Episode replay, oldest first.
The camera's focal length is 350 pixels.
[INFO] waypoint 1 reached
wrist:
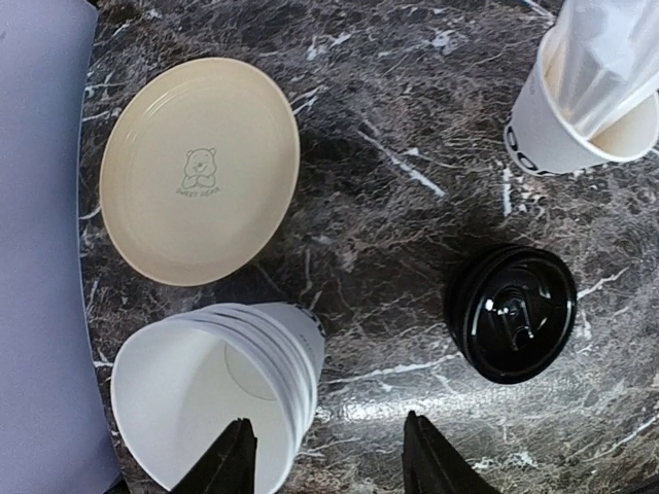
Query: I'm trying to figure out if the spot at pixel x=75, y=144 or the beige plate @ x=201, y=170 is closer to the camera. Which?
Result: The beige plate @ x=201, y=170
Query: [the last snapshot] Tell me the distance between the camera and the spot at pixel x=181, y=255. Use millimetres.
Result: Around 290 mm
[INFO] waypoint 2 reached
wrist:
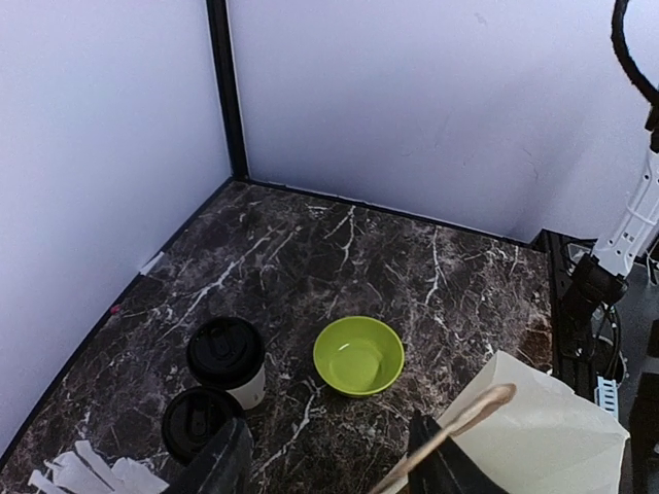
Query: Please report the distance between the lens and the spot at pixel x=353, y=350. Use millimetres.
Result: Around 469 mm
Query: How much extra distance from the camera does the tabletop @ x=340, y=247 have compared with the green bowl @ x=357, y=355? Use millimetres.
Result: Around 170 mm
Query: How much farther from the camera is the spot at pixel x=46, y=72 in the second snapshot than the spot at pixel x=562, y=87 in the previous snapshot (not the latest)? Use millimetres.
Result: 200 mm
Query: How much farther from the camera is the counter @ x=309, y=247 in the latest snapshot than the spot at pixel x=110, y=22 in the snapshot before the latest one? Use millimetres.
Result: 302 mm
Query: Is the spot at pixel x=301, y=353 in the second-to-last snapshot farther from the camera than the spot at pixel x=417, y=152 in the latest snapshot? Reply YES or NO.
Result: NO
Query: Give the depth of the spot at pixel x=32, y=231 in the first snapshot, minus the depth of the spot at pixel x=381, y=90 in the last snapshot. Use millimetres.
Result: -319 mm
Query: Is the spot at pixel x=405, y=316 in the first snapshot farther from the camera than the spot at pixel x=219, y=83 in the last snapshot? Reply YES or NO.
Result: NO
